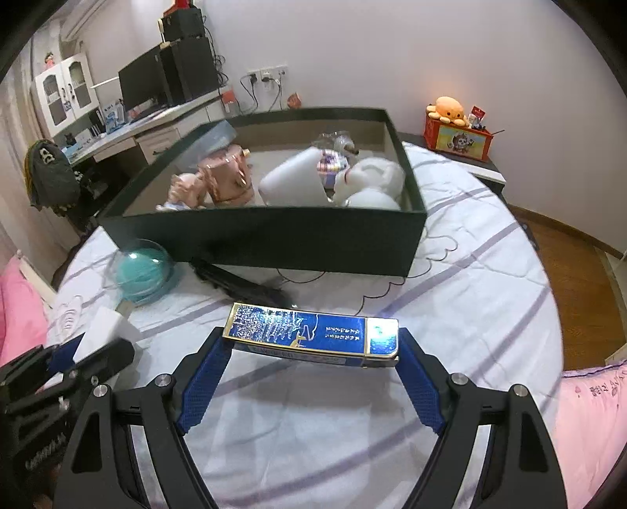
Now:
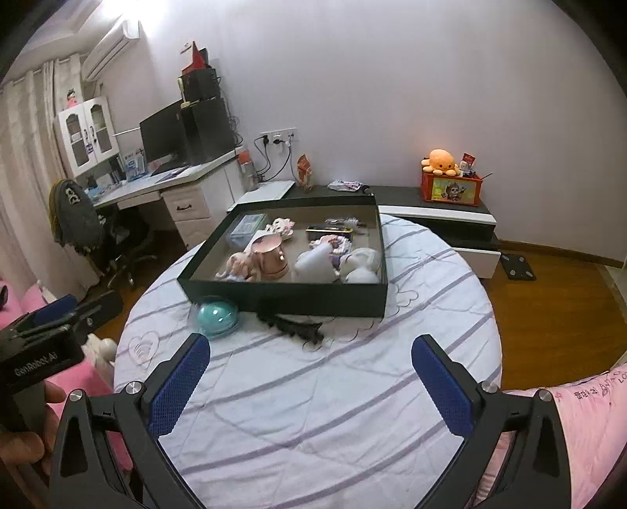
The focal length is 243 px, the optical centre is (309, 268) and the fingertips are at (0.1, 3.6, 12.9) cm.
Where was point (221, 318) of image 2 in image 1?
[143, 273]
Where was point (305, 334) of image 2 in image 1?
[265, 302]
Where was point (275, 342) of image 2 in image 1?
[218, 314]
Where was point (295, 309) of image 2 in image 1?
[258, 259]
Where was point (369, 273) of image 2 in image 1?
[386, 197]
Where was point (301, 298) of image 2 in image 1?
[267, 237]
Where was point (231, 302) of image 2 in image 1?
[162, 248]
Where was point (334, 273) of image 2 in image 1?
[326, 199]
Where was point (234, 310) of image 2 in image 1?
[163, 260]
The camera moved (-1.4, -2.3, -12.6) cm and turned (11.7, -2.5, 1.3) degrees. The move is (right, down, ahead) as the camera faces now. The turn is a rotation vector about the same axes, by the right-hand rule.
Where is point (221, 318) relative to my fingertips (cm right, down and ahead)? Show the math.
Match in image 1: (143, 273)
Lens distortion: too large to triangulate
Estimated depth ≈ 28.2 cm
Right of the camera ≈ -10.8 cm
Down from the camera ≈ 6.2 cm
Offset = (right, down, depth) - fingertips = (-10.8, 6.2, 28.2) - (0.1, 3.6, 12.9) = (-10.9, 2.6, 15.3) cm
Would the fingertips close on that exact spot? no
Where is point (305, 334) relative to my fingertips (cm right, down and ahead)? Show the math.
Match in image 1: (265, 302)
Lens distortion: small
Without the rotation = (265, 302) rotated by (-11.7, 2.5, -1.3) degrees = (275, 355)
Disparity in x = 275 - 305 = -30 px
Pixels from centre = 275 - 309 = -34 px
Depth = (focal length × move right - pixels from centre × move ahead) / disparity = (243 × (-1.4) - (-34) × (-12.6)) / (-30) = (-340.2 - 428.4) / (-30) = -768.6 / (-30) = 25.6 cm
Right of the camera = (x - centre x) × depth / focal length = (305 - 309) × 25.6 / 243 = -0.4 cm
Down from the camera = (y - centre y) × depth / focal length = (334 - 268) × 25.6 / 243 = 7.0 cm
Offset = (right, down, depth) - fingertips = (-0.4, 7.0, 25.6) - (0.1, 3.6, 12.9) = (-0.5, 3.4, 12.7) cm
Would the fingertips close on that exact spot? no
